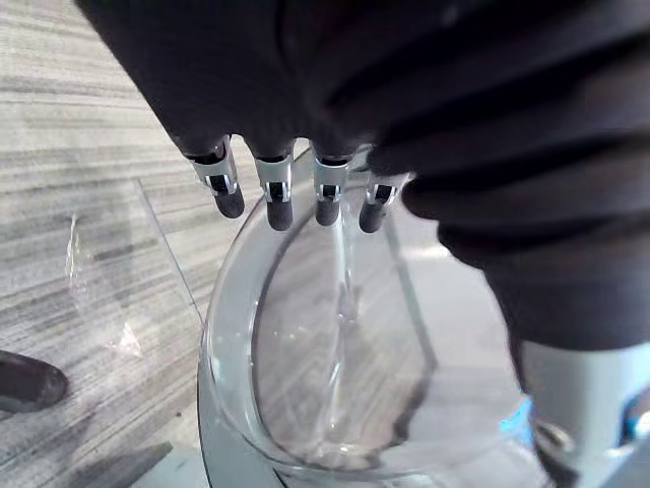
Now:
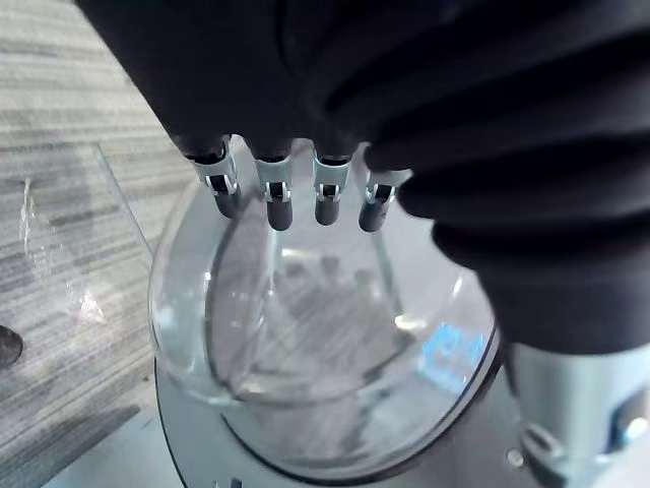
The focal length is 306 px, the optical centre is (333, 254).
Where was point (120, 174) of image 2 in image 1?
[158, 207]
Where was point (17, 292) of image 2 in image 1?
[61, 327]
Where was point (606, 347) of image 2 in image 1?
on the gripper
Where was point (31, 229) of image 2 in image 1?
[76, 264]
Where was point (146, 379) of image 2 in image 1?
[179, 415]
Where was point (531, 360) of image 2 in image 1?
on the gripper
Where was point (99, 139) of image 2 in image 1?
[139, 175]
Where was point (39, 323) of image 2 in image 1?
[80, 359]
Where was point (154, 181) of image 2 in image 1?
[190, 213]
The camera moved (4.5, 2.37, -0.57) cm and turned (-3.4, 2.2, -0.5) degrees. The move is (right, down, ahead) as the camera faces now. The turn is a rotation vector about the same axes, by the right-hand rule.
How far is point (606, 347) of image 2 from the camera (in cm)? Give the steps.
Match in image 1: it moves with the camera, so can't triangulate
Depth by eye ≈ 6.5 cm
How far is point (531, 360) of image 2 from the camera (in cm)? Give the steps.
Match in image 1: it moves with the camera, so can't triangulate
Depth by eye ≈ 7.8 cm
